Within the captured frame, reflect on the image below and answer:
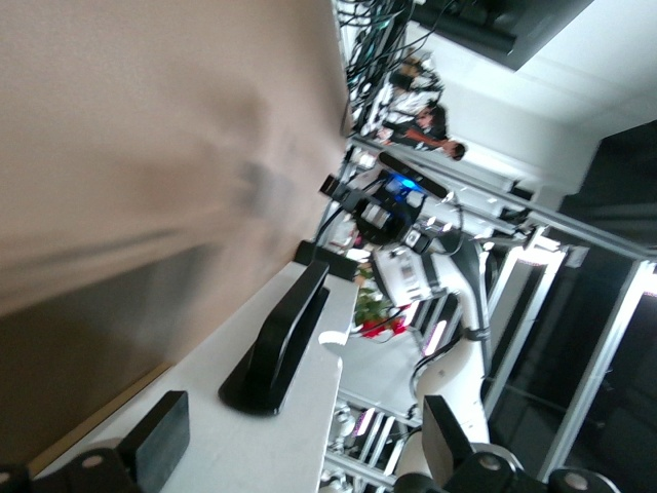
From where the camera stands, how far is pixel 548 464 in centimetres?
143.7

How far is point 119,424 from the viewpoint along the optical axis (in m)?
0.171

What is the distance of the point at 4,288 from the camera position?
0.207 metres

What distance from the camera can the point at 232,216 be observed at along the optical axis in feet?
1.731

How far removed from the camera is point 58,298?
0.822 ft

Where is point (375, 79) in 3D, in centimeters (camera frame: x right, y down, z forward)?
(13.3, -52.4, 121.3)

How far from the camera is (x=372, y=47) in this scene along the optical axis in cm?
95.2

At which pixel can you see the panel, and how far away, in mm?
[258,432], 172 mm

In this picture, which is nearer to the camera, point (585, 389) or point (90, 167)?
point (90, 167)

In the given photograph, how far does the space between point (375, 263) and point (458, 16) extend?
0.746 m

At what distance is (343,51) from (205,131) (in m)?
0.571

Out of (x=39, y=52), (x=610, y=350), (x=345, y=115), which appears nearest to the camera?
(x=39, y=52)

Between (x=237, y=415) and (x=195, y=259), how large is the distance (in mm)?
307

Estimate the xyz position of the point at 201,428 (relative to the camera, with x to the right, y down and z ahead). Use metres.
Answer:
(-0.055, 0.075, 0.168)

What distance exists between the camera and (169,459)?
0.438 ft

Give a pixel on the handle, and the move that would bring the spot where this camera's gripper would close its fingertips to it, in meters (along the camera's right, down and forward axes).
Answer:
(279,337), offset (-0.017, -0.017, 0.043)

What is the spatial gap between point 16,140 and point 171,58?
0.127m

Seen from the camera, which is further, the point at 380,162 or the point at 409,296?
the point at 409,296

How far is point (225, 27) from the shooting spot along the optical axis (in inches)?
12.84
